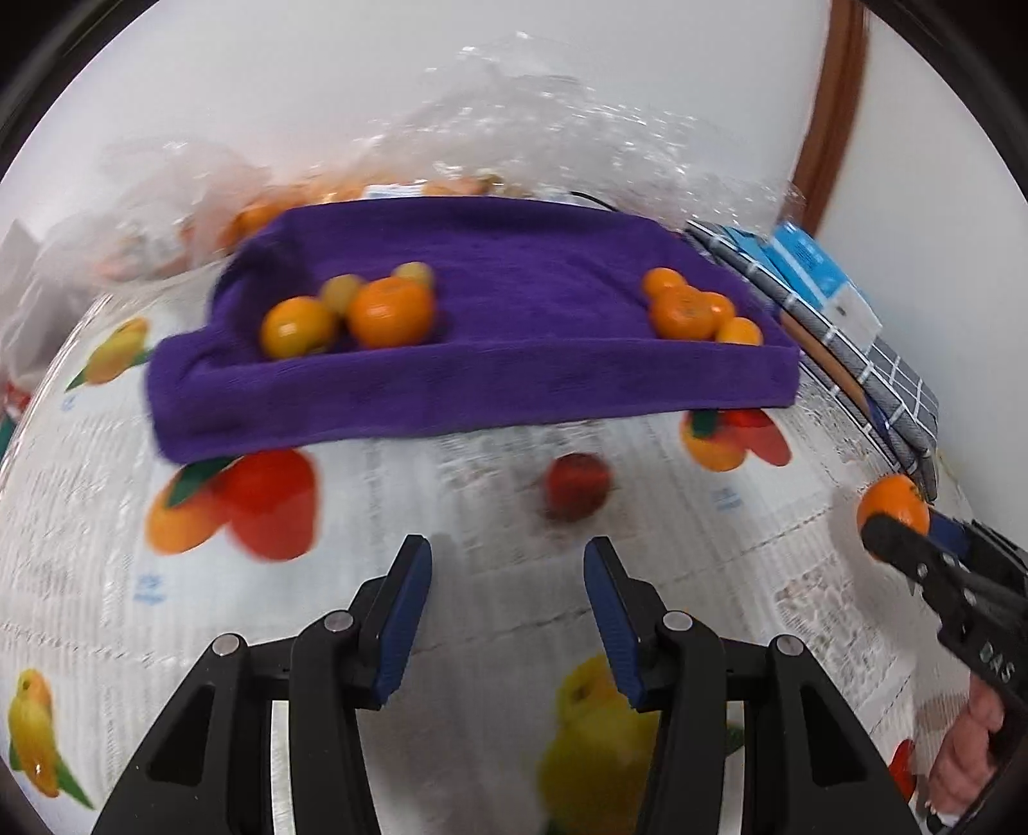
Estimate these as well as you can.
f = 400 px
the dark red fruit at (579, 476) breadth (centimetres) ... 2.3
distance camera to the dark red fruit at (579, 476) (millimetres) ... 133
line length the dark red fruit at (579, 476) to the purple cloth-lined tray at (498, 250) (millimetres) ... 217
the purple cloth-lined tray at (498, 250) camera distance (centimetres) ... 27.6
